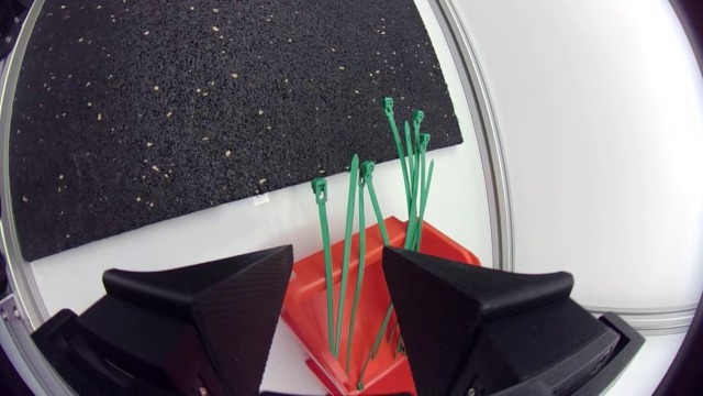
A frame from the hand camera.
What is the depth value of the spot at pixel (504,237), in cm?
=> Somewhere near 40.7cm.
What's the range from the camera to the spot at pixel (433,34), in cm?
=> Its depth is about 37.6cm.
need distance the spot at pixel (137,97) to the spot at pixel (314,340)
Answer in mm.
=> I'd say 236mm.
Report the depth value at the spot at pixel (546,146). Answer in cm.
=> It's roughly 33.2cm from the lens.
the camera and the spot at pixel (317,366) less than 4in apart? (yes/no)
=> no
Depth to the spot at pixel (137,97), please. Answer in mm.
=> Looks like 149mm.
